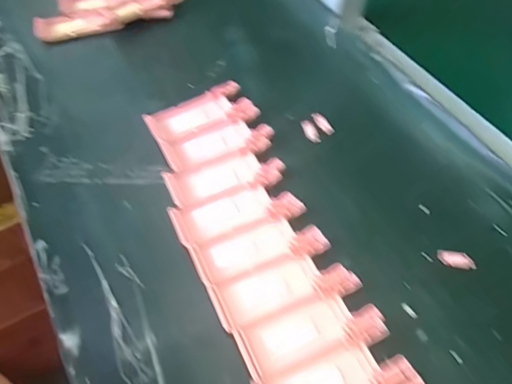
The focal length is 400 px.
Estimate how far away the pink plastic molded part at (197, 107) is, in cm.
42.3
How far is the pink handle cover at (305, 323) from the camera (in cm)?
30.2
